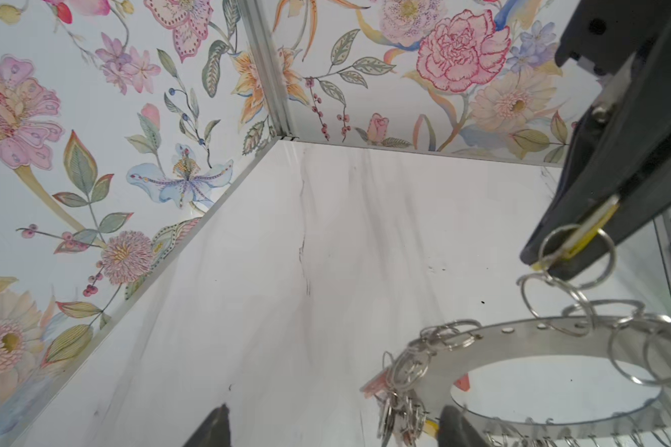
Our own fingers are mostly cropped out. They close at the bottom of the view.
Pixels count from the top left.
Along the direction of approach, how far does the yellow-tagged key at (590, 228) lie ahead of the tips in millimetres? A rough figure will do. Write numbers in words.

twenty-five millimetres

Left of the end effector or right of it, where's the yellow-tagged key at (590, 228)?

right

